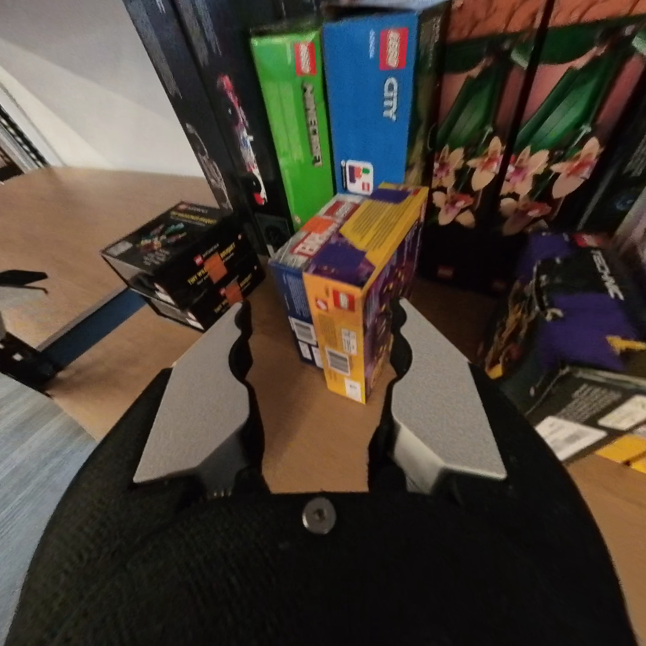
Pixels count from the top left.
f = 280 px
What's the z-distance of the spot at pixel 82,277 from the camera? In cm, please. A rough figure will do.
~54 cm
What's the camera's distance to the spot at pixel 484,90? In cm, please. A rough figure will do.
~22 cm
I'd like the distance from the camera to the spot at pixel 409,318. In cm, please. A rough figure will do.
~11 cm
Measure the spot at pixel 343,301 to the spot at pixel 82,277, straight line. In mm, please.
~600 mm
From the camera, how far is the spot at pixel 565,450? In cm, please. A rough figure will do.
~17 cm
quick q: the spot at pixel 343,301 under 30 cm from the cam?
yes
